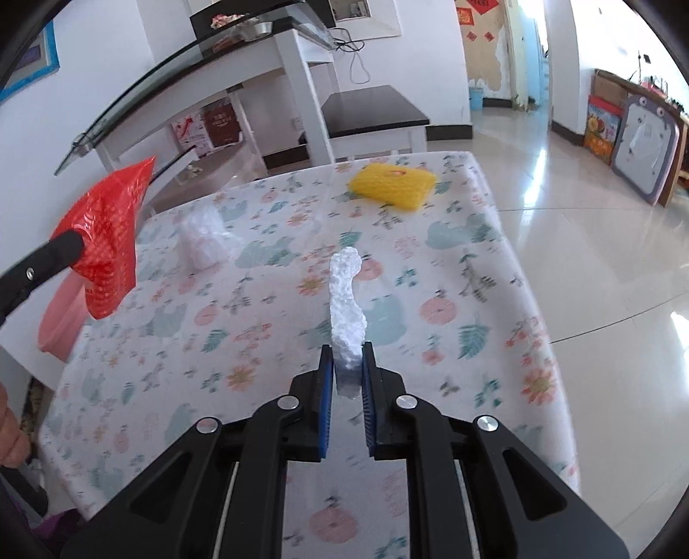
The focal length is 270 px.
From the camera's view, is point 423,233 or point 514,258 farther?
point 423,233

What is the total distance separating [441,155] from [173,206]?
0.610m

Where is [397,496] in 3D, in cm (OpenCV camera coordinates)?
(2.4, 9.9, 9.1)

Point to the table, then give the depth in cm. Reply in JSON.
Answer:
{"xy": [474, 267], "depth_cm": 16.7}

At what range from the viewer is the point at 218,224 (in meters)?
0.225

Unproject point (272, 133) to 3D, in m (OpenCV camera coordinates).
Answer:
(-0.486, -1.006, 1.525)

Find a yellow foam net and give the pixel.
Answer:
[392, 185]

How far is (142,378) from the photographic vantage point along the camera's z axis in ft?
0.546

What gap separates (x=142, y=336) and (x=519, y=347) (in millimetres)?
307

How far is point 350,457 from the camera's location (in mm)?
110

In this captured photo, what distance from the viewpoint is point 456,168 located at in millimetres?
250

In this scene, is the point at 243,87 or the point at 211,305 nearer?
the point at 211,305

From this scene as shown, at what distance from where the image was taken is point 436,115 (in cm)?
139.2

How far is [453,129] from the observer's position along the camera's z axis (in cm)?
145.4

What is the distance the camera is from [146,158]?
1.139 meters

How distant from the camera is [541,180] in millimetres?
1054

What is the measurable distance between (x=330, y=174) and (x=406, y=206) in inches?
4.49

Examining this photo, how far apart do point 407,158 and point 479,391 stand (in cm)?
25.9

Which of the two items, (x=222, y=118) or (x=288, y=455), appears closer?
(x=288, y=455)
